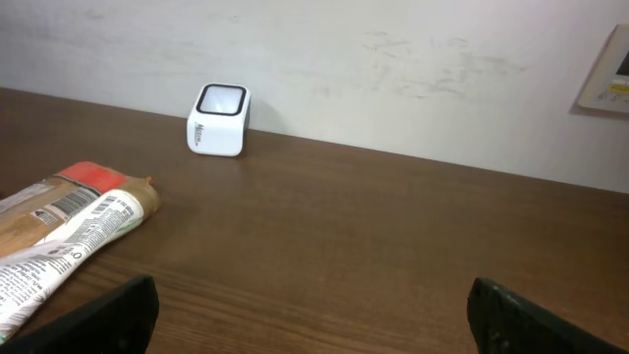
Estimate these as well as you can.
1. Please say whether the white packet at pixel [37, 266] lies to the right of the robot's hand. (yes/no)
No
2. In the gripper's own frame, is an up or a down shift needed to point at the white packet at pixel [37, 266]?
Down
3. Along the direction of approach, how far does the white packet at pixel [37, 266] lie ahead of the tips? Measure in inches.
5.0 inches
